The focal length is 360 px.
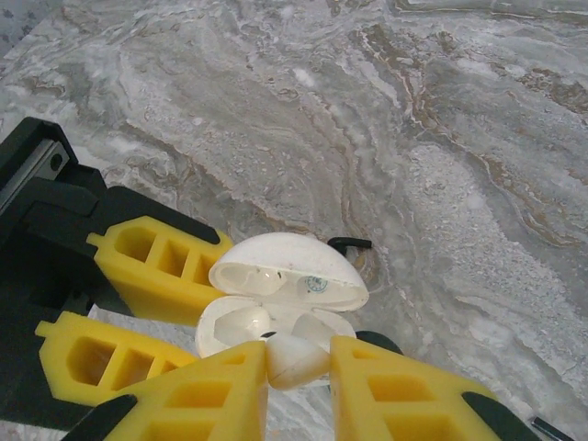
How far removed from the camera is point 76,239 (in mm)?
101

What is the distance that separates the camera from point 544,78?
0.973ft

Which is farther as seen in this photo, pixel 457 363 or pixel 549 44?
pixel 549 44

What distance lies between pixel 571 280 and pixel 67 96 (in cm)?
52.1

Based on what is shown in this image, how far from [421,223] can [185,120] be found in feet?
0.817

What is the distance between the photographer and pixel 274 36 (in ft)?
1.286

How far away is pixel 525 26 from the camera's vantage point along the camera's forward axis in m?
0.326

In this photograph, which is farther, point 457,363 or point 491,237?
point 491,237

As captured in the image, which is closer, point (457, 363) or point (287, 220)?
point (457, 363)

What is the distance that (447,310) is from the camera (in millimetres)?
233

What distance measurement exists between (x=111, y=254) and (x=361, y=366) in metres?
0.076

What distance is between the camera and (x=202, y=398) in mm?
73

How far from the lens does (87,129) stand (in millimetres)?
388

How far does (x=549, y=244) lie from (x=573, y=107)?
123 millimetres

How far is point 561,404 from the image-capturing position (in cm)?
19.9

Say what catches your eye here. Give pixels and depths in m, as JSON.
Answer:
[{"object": "bench", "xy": [433, 146], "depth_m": 0.290}]

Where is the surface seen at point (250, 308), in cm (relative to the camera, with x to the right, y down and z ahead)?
(-1.3, 2.6, 10.7)

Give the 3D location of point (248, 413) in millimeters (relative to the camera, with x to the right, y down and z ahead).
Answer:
(-8, 35, 64)
